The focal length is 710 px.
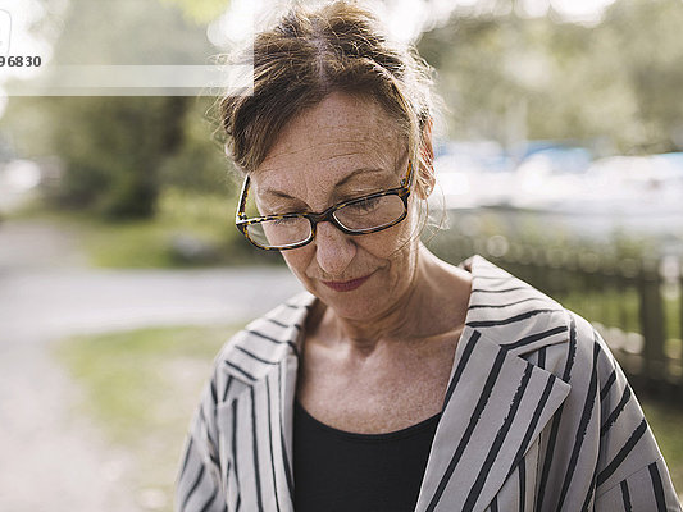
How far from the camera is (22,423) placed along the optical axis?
18.5ft

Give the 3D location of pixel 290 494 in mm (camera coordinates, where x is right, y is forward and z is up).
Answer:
(-103, 1412, -479)

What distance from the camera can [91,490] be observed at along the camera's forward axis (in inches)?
175

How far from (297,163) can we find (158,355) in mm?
6050

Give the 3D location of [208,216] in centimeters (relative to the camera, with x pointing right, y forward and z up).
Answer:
(-269, 1422, 79)

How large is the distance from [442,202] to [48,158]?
19.5 metres

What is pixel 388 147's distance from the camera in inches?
49.7

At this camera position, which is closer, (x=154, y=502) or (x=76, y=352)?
(x=154, y=502)

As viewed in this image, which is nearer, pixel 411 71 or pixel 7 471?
pixel 411 71

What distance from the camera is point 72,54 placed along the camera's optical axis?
1055cm

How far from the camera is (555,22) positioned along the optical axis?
10.9 meters

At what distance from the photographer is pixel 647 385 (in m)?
5.08

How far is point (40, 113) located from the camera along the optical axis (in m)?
16.8

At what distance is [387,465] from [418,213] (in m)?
0.49

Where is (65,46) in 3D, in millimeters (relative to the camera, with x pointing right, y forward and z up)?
(-3707, 9442, 2819)

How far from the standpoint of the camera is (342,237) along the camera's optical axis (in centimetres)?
129

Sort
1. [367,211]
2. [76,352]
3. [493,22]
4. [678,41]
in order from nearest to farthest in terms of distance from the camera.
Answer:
[367,211]
[76,352]
[493,22]
[678,41]

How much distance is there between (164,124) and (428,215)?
50.6 feet

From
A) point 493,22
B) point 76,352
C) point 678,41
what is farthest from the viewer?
point 678,41

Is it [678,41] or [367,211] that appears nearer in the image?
[367,211]

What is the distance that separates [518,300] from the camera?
1423 mm

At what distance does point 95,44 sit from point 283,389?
36.8 ft

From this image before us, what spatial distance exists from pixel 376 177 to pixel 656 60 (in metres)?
13.8
